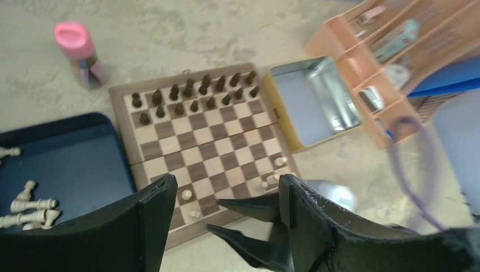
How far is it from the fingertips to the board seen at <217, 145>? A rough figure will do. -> approx. 299 mm
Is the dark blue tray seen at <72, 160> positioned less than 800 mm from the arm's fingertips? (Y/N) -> Y
